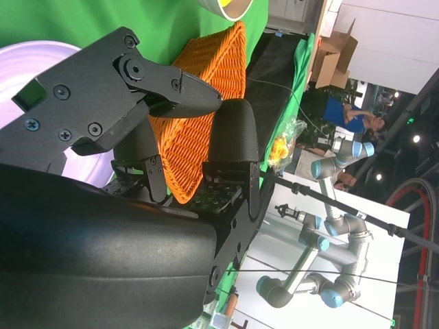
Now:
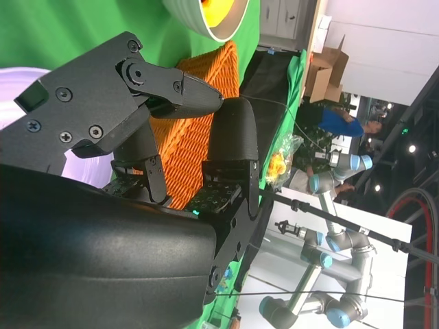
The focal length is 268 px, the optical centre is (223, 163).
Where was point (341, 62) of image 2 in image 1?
[349, 47]
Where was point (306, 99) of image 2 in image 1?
[312, 85]
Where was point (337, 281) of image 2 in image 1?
[333, 264]
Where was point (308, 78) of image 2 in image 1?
[315, 63]
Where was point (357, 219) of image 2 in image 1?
[356, 204]
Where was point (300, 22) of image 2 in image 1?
[310, 4]
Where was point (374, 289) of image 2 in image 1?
[368, 272]
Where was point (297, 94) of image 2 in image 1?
[303, 79]
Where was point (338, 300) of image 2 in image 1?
[333, 282]
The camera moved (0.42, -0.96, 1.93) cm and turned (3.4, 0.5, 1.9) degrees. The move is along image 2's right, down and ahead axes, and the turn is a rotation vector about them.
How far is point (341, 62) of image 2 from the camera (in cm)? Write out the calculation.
Match in image 1: (349, 47)
Lens distortion: small
Corrected for the turn = (349, 47) rotated by (-3.4, -0.5, -1.9) degrees = (340, 62)
Shift in x = 340 - 341 = -1 px, too small to triangulate
Depth by eye ≈ 232.8 cm
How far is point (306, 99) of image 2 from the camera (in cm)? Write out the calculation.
Match in image 1: (312, 85)
Lens distortion: small
Corrected for the turn = (312, 85) rotated by (-3.4, -0.5, -1.9) degrees = (306, 99)
Shift in x = 306 - 306 = 0 px, too small to triangulate
Depth by eye ≈ 258.5 cm
